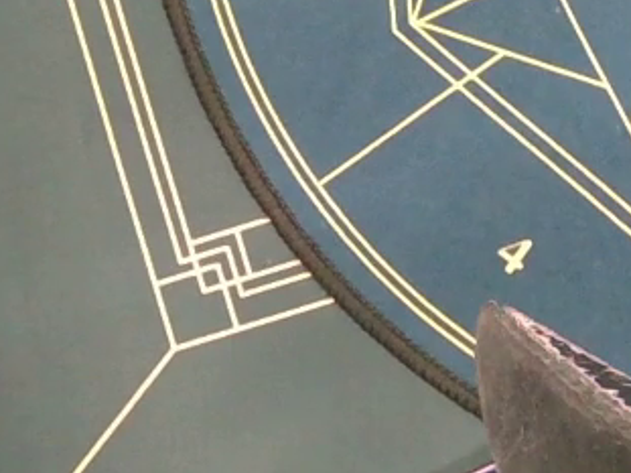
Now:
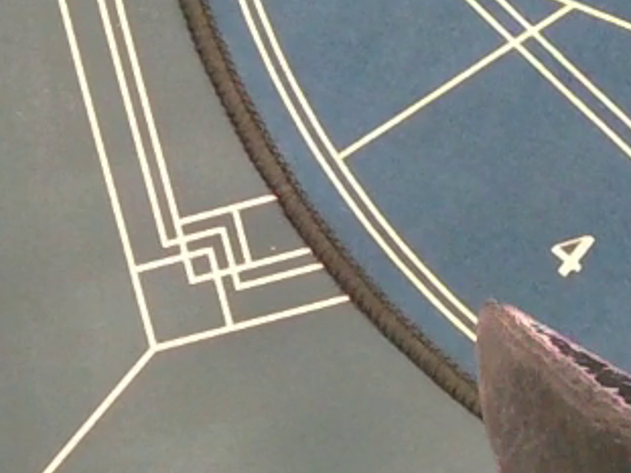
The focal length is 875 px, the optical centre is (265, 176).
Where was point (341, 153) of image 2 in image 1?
[321, 180]
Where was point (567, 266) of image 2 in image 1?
[511, 266]
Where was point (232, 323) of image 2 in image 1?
[238, 325]
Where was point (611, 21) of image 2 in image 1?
[536, 64]
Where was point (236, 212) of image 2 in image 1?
[237, 232]
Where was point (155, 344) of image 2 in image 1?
[175, 345]
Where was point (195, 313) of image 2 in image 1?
[207, 318]
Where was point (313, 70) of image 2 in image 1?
[295, 114]
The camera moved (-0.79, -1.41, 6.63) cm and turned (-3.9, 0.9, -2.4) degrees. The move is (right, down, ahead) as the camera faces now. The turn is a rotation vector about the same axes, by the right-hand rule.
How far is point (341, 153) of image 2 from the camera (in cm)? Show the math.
In image 1: (321, 180)
Lens distortion: small
Without the rotation = (321, 180) rotated by (3.9, -0.9, 2.4) degrees = (308, 122)
Disparity in x = 308 − 341 = -33 px
Pixels from centre = 308 − 265 = 43 px
Depth = (focal length × move right − pixels from centre × move ahead) ÷ disparity = (875 × (-0.79) − 43 × 6.63) ÷ (-33) = (-691.25 − 285.09) ÷ (-33) = -976.34 ÷ (-33) = 29.6 cm
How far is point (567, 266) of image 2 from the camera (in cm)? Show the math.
In image 1: (511, 266)
Lens distortion: small
Without the rotation = (511, 266) rotated by (3.9, -0.9, 2.4) degrees = (492, 216)
Disparity in x = 492 − 567 = -75 px
Pixels from centre = 492 − 265 = 227 px
Depth = (focal length × move right − pixels from centre × move ahead) ÷ disparity = (875 × (-0.79) − 227 × 6.63) ÷ (-75) = (-691.25 − 1505.01) ÷ (-75) = -2196.26 ÷ (-75) = 29.3 cm
